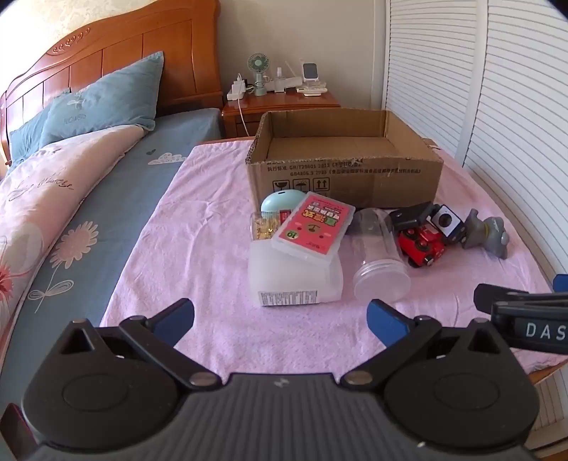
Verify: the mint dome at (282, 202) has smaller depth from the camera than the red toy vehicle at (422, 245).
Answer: No.
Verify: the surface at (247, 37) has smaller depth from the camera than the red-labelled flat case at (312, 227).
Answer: No.
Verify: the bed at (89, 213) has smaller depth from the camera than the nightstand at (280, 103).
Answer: Yes.
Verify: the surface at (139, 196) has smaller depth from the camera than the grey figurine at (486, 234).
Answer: No.
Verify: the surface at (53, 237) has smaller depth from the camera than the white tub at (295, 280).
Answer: No.
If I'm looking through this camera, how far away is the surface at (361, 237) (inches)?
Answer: About 9.7 inches.
